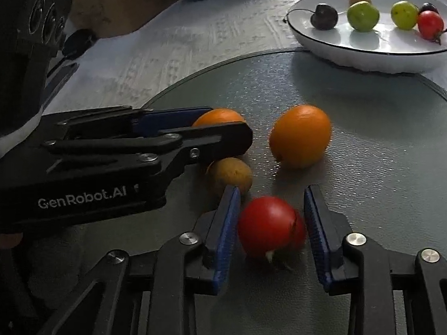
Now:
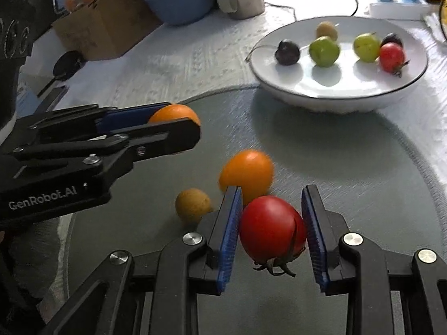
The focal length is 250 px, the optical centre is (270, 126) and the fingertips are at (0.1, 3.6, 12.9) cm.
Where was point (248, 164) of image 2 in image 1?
[302, 121]
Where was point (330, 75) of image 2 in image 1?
[369, 40]
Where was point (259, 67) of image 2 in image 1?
[299, 28]
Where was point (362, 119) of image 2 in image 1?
[409, 81]
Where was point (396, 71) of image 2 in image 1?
[436, 39]
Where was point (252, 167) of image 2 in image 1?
[307, 123]
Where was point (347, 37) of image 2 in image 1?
[381, 7]
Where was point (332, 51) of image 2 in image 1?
[372, 15]
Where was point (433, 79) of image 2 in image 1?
out of view
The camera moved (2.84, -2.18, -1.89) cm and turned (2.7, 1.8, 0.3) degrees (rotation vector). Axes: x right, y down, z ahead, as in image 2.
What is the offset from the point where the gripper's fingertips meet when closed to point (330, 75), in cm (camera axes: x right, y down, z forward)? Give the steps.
Same point in image 1: (369, 40)
Lens distortion: too large to triangulate
Depth: about 23.8 cm
Right of the camera: about 5.9 cm
Down from the camera: about -5.0 cm
From the fingertips = (right, down, depth) - fingertips = (5.9, -5.0, 23.8) - (0.1, 3.6, 12.9) = (5.8, -8.6, 10.9) cm
Is that point where the fingertips would close? no
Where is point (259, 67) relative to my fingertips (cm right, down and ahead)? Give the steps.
Same point in image 1: (299, 28)
Lens distortion: small
Without the rotation = (299, 28) rotated by (-2.7, -1.8, -0.3) degrees = (290, 42)
Parallax in x = 290 - 259 = 31 px
Pixels from centre = 290 - 270 = 20 px
Depth = (focal length * move right - pixels from centre * move ahead) / parallax = (250 * 2.84 - 20 * (-1.89)) / 31 = (710 - (-37.8)) / 31 = 747.8 / 31 = 24.1 cm
Right of the camera = (x - centre x) * depth / focal length = (259 - 270) * 24.1 / 250 = -1.1 cm
Down from the camera = (y - centre y) * depth / focal length = (67 - 126) * 24.1 / 250 = -5.7 cm
From the fingertips = (right, down, depth) - fingertips = (-1.1, -5.7, 24.1) - (0.1, 3.6, 12.9) = (-1.2, -9.3, 11.2) cm
Is that point where the fingertips would close? no
